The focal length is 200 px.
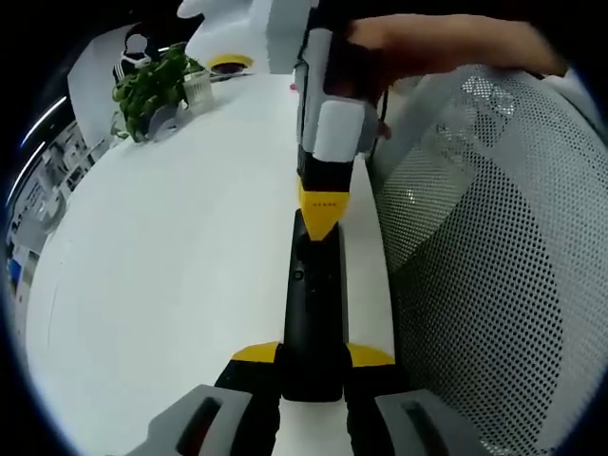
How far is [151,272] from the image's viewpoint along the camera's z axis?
0.16 meters

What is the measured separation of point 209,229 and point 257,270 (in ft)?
0.25

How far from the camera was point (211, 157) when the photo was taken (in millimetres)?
269

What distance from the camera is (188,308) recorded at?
0.14m

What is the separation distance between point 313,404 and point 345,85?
179 mm

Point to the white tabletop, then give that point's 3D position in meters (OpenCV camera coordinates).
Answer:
(172, 285), at (-0.132, 0.038, 0.150)

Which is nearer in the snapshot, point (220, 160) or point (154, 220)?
point (154, 220)

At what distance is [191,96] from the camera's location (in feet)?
1.26

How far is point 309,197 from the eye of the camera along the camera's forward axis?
0.370ft

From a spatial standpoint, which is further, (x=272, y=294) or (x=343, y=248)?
(x=343, y=248)

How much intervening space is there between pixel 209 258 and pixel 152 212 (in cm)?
14.3

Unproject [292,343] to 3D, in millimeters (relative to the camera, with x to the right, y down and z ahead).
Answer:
(-15, 64, 119)

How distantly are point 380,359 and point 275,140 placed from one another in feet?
1.04

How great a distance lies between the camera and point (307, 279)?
14.3 cm

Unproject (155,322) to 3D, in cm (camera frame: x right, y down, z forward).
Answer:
(-14.4, 7.0, 12.8)

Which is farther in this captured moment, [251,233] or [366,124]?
[251,233]

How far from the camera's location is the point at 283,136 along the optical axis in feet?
0.96

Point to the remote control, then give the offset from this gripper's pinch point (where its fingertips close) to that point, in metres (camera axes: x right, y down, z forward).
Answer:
[311, 313], offset (0.000, -0.004, 0.004)

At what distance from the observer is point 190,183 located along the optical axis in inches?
9.13
